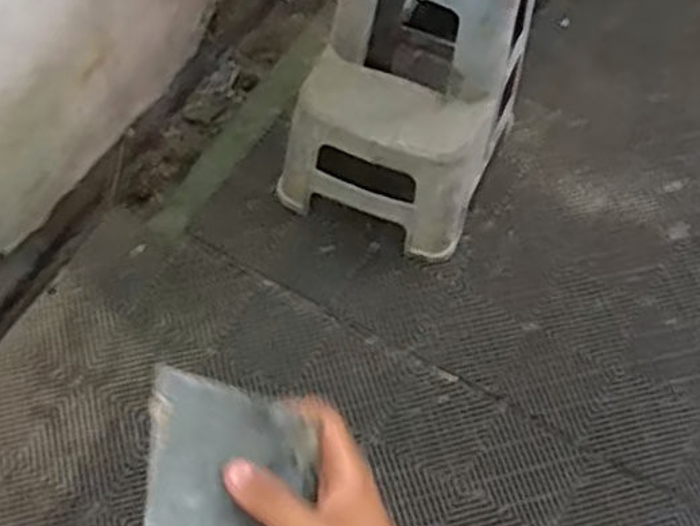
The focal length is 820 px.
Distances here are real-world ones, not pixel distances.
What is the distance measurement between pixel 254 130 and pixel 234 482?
1.679 meters

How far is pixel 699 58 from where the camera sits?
2.242 metres

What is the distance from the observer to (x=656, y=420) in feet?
5.718

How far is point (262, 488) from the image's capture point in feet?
1.403

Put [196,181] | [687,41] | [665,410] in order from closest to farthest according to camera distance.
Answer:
[665,410] < [196,181] < [687,41]

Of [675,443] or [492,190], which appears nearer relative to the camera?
[675,443]

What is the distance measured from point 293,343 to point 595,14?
49.54 inches

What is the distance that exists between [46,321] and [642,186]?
1420 mm

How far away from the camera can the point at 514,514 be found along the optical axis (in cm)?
162.2

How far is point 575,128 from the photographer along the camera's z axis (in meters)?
2.115

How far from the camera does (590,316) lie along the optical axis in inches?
73.30

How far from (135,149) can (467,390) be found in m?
1.066

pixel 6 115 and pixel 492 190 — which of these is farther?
pixel 492 190

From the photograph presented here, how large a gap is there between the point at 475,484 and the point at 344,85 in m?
0.865

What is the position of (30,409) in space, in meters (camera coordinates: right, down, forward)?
(-0.680, 0.310, 1.696)

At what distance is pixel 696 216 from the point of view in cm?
197.2

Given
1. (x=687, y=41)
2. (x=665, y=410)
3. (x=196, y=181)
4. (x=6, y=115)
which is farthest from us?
(x=687, y=41)

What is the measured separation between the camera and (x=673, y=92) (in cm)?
216.8

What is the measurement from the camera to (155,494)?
42.6 cm

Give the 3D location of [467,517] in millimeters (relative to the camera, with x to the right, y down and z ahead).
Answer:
(233, 506, 1607)

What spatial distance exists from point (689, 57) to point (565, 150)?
459 mm

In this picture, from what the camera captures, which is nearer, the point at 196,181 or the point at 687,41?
the point at 196,181

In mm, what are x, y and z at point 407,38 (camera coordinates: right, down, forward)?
(146, -572, 2207)
